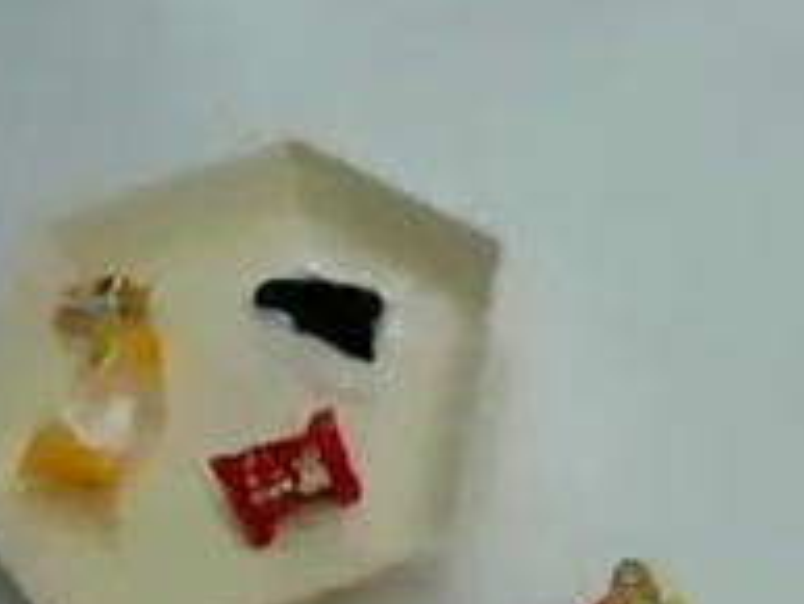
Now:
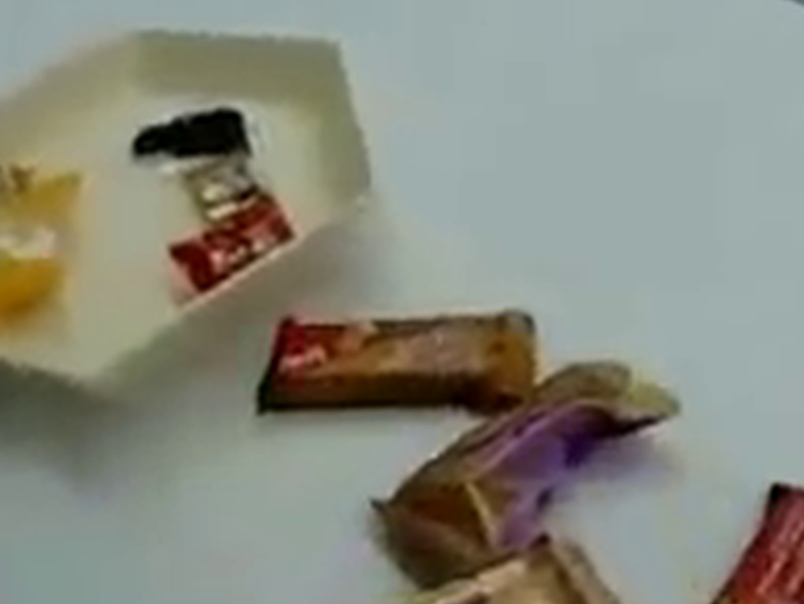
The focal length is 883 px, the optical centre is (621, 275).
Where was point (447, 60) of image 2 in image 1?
[649, 264]
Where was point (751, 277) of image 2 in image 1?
out of view
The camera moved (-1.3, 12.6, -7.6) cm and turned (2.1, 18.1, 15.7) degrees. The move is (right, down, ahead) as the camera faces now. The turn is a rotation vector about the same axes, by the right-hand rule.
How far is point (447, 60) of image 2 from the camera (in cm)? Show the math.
Match in image 1: (649, 264)
Lens distortion: small
Corrected for the turn = (649, 264) rotated by (-2.1, -18.1, -15.7) degrees = (367, 328)
Shift in y = 328 - 60 = 268 px
Pixels from centre = 328 - 275 = 53 px
Depth = (focal length × move down - pixels from centre × move ahead) / shift = (883 × 12.6 - 53 × (-7.6)) / 268 = (11125.8 - (-402.8)) / 268 = 11528.6 / 268 = 43.0 cm
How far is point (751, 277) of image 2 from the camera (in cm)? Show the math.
Match in image 1: out of view, so can't triangulate
Estimated depth ≈ 31.4 cm
